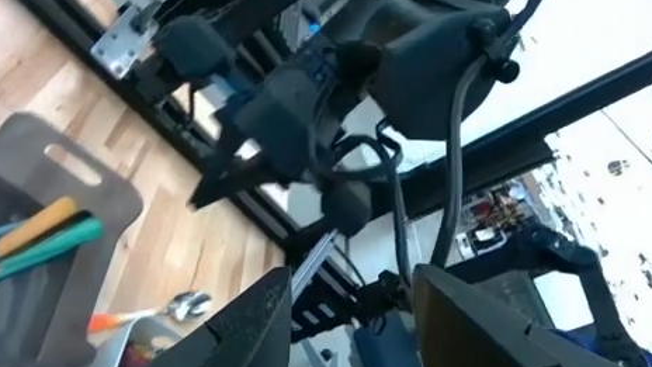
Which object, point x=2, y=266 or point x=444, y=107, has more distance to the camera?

Seen from the camera, of point x=2, y=266 and point x=444, y=107 the further one is point x=2, y=266.

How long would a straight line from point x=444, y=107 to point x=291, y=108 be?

distance from point x=444, y=107 to point x=291, y=108 is roughly 90 mm

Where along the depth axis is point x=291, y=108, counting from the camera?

Point x=291, y=108 lies at roughly 280 mm from the camera.

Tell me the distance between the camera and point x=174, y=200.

The picture puts point x=174, y=200 at a depth of 620 mm.

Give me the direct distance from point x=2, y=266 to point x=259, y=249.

The vector from point x=2, y=266 to point x=259, y=249 has a length of 426 mm.

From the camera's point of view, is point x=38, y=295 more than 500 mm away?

No

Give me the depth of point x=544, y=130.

The distance from the camera to point x=544, y=130 is 668 mm.

